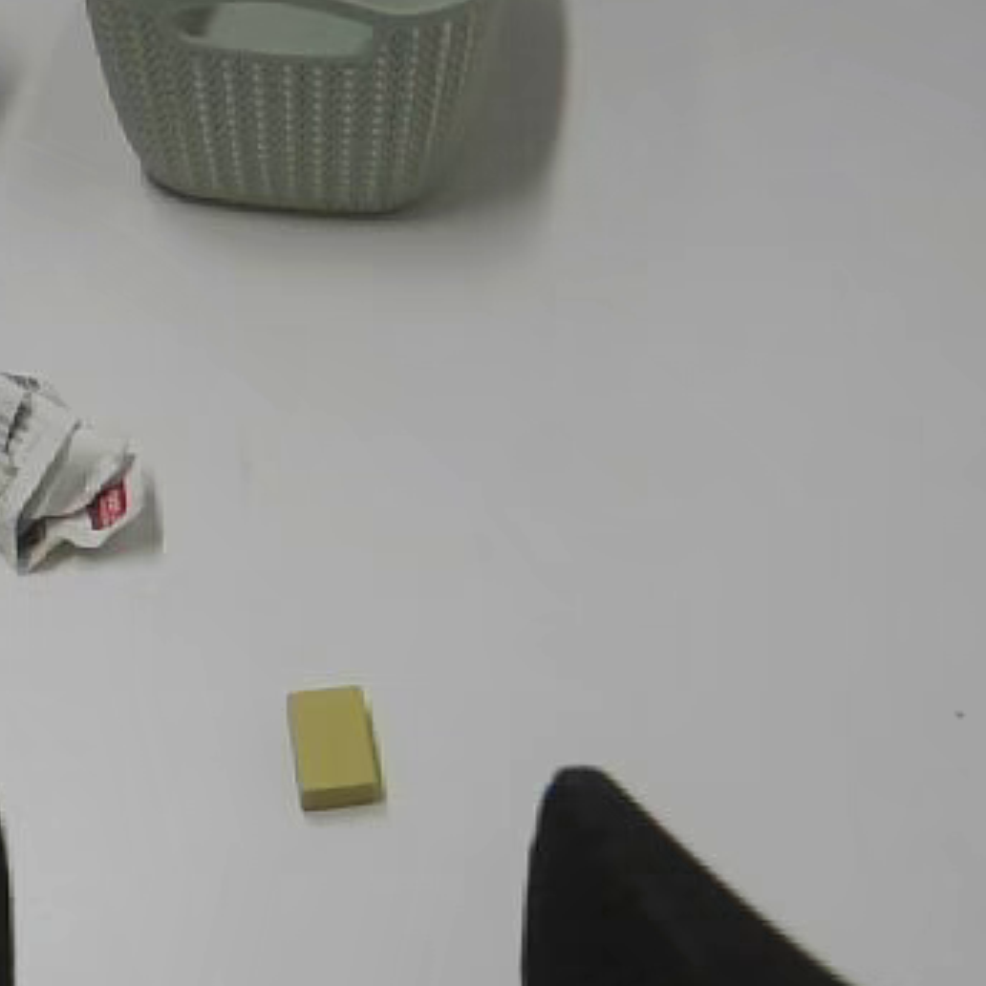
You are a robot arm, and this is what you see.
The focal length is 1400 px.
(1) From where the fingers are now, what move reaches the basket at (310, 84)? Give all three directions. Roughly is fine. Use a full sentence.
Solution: My fingers reach the basket at (310, 84) once I move 2 centimetres to the right, 3 centimetres up and 41 centimetres forward.
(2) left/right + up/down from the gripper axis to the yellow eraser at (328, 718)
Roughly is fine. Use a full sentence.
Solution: Aligning the claw with the yellow eraser at (328, 718) in the gripper's frame takes 2 centimetres to the right and 12 centimetres down.
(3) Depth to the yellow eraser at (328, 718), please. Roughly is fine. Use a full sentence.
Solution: The yellow eraser at (328, 718) is at a depth of 38 centimetres.
